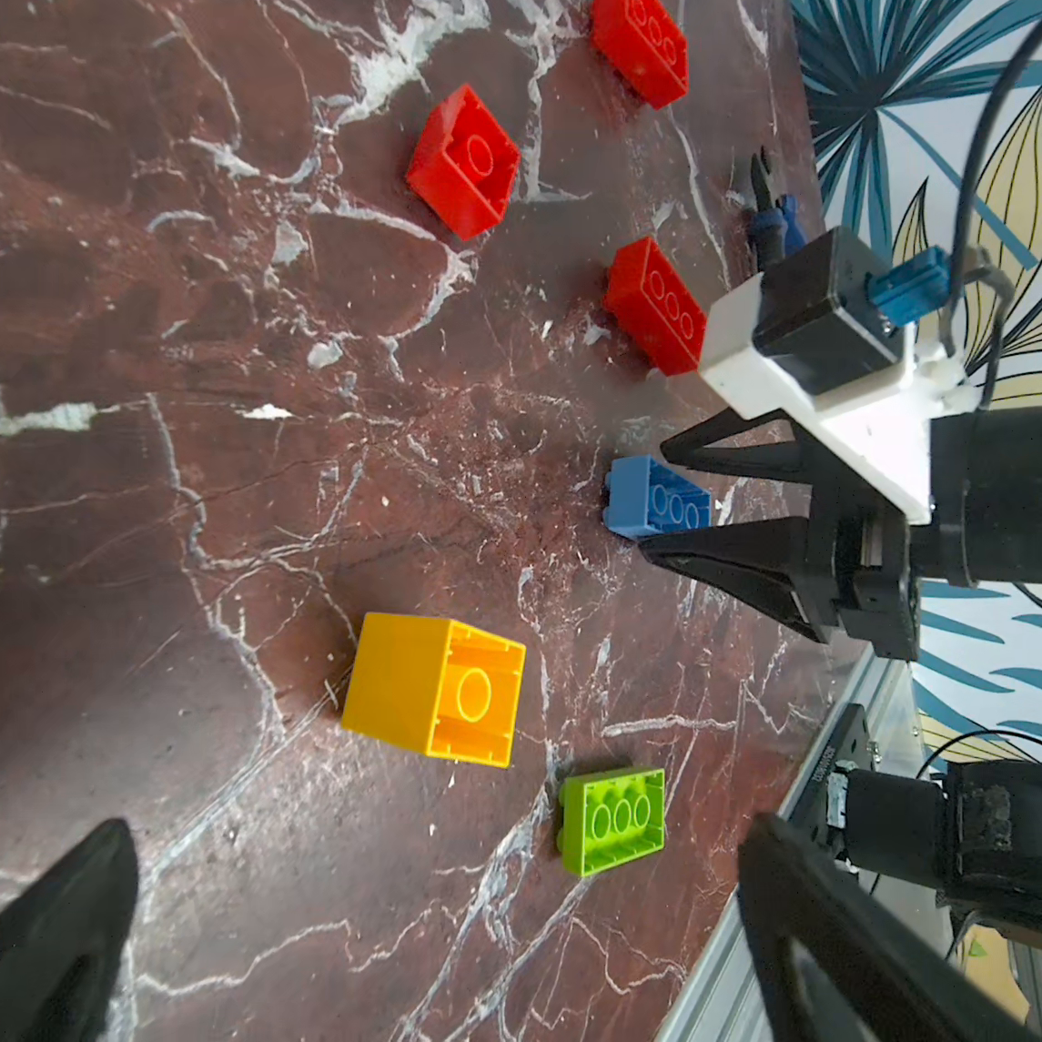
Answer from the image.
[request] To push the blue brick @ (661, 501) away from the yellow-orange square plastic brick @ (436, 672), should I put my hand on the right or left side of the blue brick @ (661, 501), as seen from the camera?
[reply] left
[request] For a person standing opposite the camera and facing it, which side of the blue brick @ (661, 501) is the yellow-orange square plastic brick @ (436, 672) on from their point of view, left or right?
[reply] right
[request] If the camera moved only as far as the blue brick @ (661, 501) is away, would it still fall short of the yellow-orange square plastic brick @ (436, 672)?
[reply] no
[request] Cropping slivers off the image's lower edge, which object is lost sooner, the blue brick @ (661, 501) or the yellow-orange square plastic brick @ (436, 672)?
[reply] the yellow-orange square plastic brick
